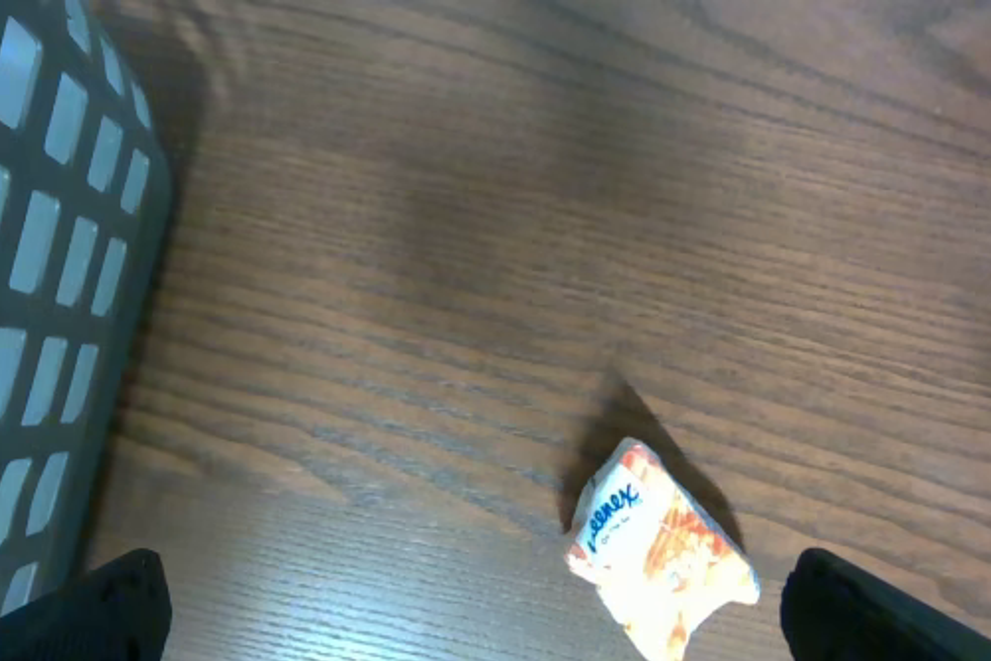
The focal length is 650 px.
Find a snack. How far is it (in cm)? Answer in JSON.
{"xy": [663, 565], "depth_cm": 21.4}
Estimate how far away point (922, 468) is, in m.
0.261
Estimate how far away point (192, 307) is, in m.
0.262
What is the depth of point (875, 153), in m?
0.274
